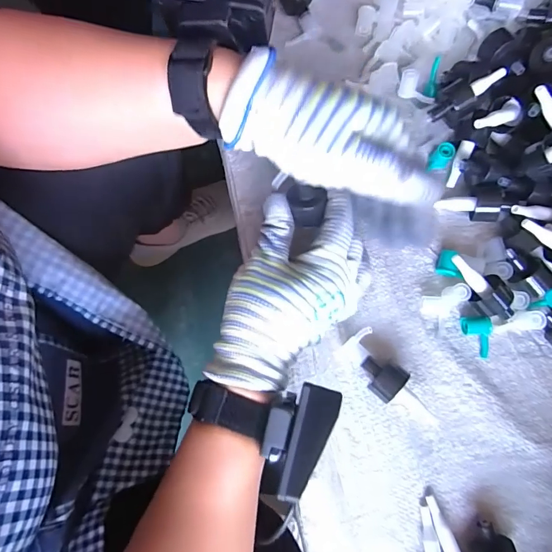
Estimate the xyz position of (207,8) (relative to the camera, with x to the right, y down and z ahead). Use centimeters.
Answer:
(-4.1, -16.1, 24.2)

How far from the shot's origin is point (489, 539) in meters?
0.300

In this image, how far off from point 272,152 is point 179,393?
10.48 inches

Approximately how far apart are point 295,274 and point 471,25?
30.6 cm

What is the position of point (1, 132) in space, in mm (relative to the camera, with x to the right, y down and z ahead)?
(-188, -98, 276)

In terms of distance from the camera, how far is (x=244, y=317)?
0.270 meters

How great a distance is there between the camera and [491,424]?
0.332m

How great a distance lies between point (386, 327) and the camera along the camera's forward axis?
34.6cm

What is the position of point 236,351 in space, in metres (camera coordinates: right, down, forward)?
(-0.026, 0.050, 0.266)

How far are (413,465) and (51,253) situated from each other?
356 millimetres

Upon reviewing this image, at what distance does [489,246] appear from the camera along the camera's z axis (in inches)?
13.82

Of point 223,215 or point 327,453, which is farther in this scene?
point 223,215

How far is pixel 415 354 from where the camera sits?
0.342 metres

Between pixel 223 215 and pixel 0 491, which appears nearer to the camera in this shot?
pixel 0 491

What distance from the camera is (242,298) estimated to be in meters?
0.277

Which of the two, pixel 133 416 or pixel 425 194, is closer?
pixel 425 194

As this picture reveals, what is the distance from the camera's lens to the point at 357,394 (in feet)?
1.102

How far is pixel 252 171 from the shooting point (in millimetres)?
371

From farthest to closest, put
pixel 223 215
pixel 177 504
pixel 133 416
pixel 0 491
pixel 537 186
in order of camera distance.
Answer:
pixel 223 215, pixel 133 416, pixel 537 186, pixel 177 504, pixel 0 491

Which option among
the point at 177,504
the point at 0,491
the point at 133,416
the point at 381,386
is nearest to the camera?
the point at 0,491

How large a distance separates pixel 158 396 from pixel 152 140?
24.5 cm

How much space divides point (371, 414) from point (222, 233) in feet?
1.694

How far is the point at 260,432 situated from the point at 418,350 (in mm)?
161
